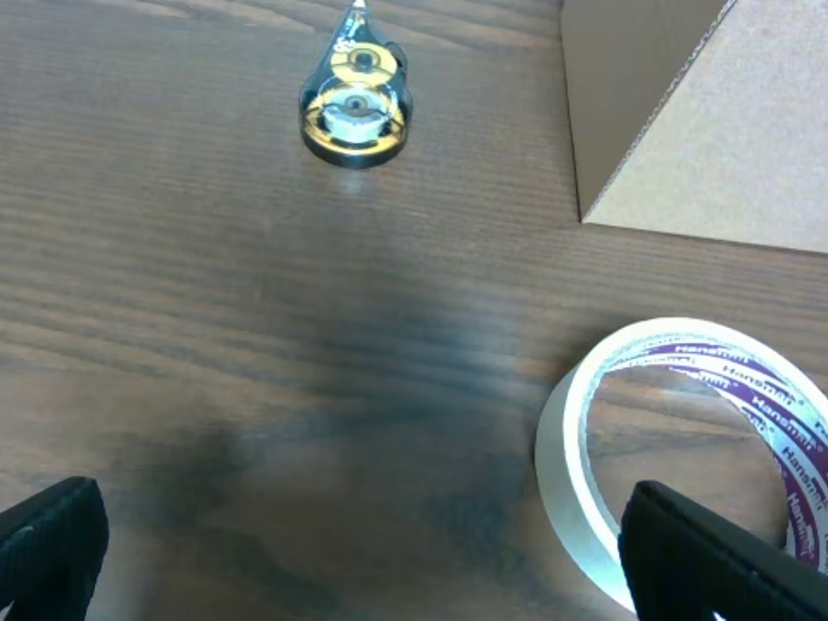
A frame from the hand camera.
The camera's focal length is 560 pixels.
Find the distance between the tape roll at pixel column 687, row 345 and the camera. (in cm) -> Maybe 18.2 cm.
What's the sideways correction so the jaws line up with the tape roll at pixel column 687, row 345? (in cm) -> Something like 10.8 cm right.
